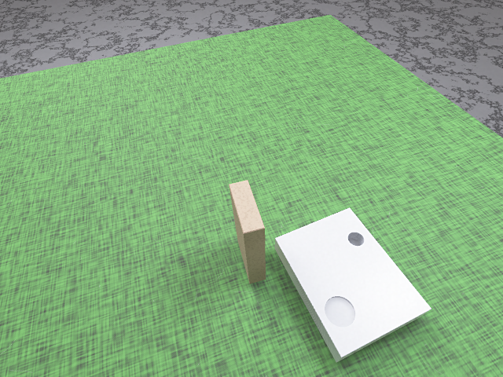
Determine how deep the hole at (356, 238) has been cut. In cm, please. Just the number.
1.7
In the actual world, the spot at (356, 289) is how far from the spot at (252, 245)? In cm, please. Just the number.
14.3
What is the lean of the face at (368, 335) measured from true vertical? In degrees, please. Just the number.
89
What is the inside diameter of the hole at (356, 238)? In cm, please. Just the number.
2.2
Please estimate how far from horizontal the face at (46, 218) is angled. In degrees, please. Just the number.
0
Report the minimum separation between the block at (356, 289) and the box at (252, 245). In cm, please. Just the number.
2.6
